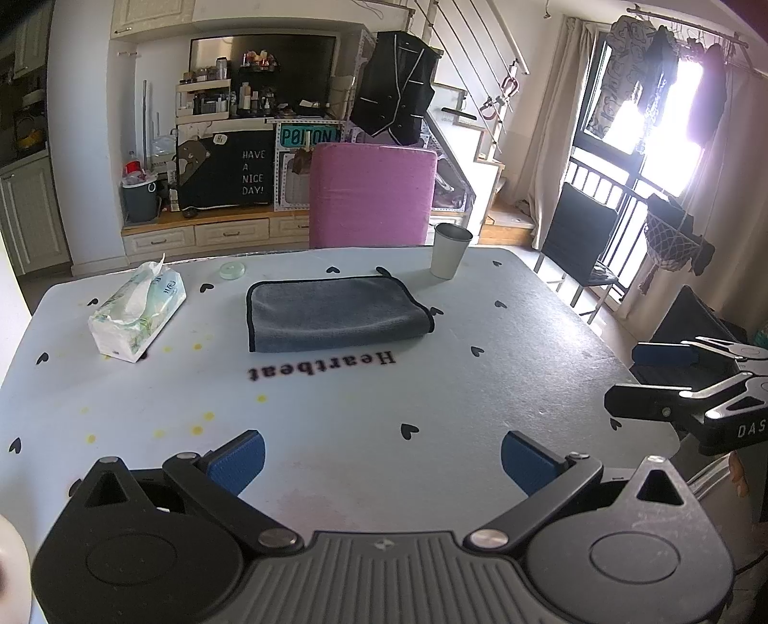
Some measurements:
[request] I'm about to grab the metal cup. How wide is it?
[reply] Roughly 6.6 cm
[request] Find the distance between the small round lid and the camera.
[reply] Roughly 66.4 cm
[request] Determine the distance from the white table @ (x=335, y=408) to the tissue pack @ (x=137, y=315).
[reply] Roughly 33.8 cm
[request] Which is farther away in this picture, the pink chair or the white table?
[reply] The pink chair
